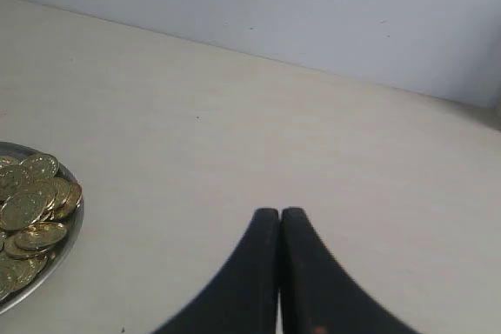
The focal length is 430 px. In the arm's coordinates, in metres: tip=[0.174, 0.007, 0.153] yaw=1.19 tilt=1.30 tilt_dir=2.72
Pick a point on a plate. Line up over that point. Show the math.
Plate: pixel (72, 227)
Going straight down, the gripper lands: below the picture
Gap right in the picture ≈ -0.124 m
Gap up in the picture ≈ 0.136 m
Picture right, in the arm's axes = (cos(yaw), sin(yaw)) = (cos(1.19), sin(1.19)) = (0.372, 0.928)
Picture up, in the arm's axes = (-sin(yaw), cos(yaw)) = (-0.928, 0.372)
Move = gap right * picture right + gap up * picture up = -0.124 * (0.372, 0.928) + 0.136 * (-0.928, 0.372) = (-0.172, -0.064) m
Target = tip + move = (0.174, 0.007) + (-0.172, -0.064) = (0.002, -0.057) m
Distance to move = sqrt((-0.172)^2 + (-0.064)^2) = 0.184 m
Already lined up (within 0.02 m)? 0.184 >= 0.02, so no
